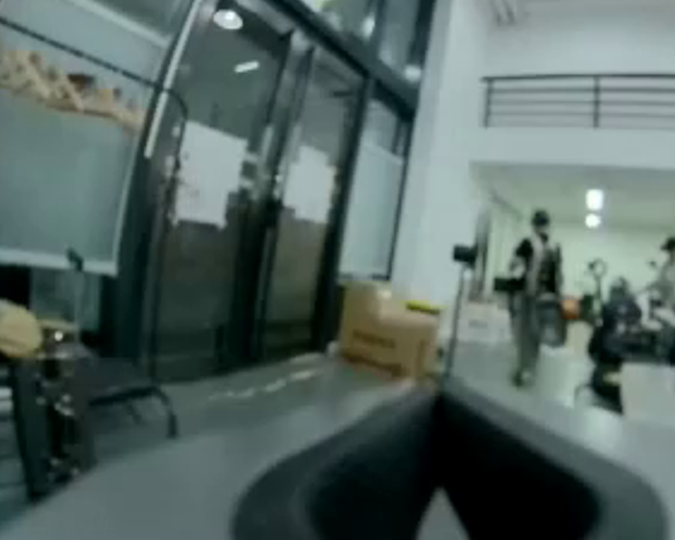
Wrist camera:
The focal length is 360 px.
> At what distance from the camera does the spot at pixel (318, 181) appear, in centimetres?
274.9
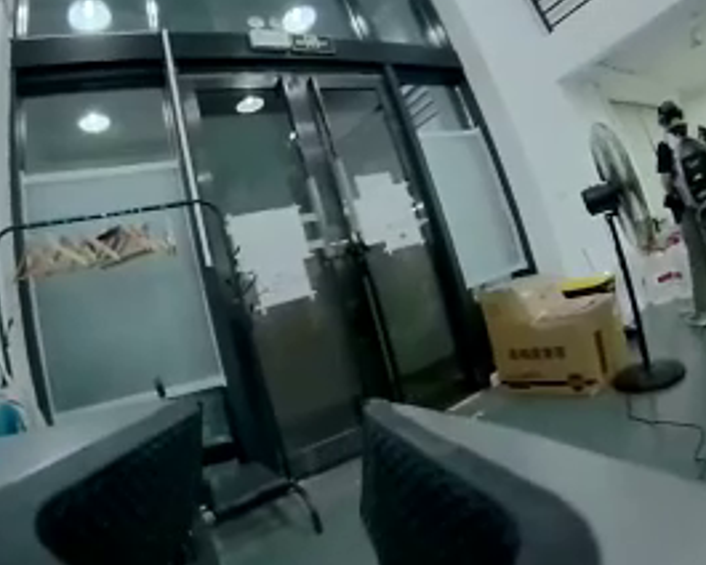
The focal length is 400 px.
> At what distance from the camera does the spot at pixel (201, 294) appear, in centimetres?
203.2
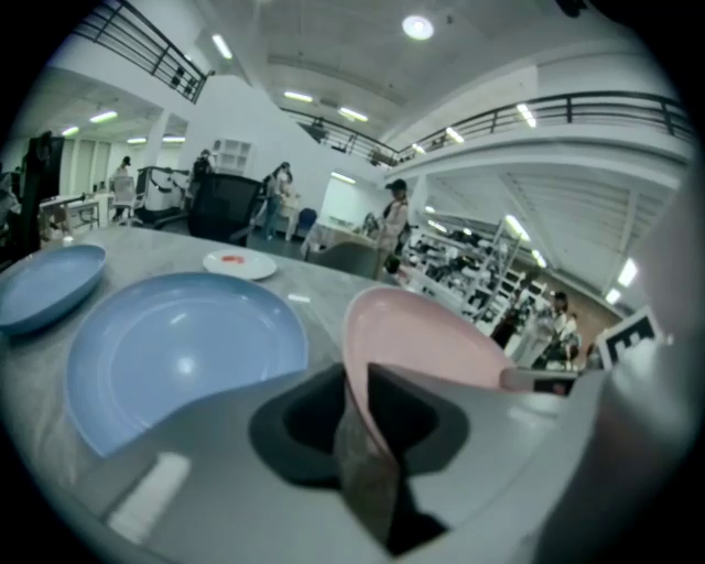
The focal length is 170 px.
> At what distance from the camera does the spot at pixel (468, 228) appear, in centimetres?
254.0
